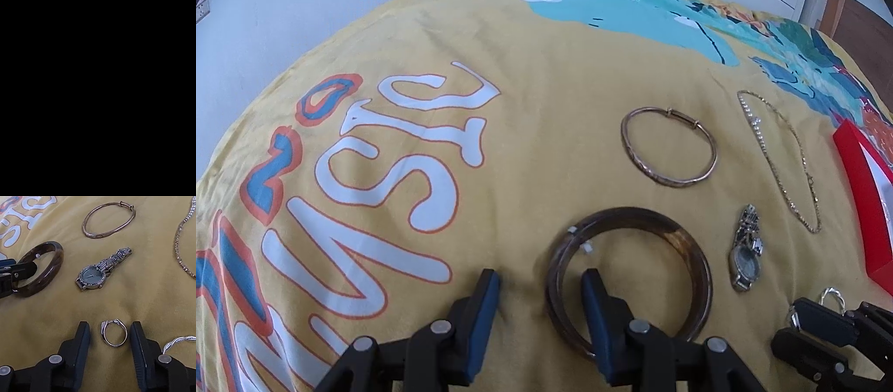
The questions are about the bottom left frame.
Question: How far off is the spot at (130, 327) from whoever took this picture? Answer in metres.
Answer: 0.111 m

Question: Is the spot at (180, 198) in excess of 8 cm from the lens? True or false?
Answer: true

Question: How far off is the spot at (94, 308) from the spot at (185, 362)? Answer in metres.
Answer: 0.076 m

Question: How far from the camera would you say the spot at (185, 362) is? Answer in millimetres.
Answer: 89 mm

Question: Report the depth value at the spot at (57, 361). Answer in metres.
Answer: 0.078 m

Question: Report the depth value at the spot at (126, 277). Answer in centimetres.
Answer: 13.8 cm

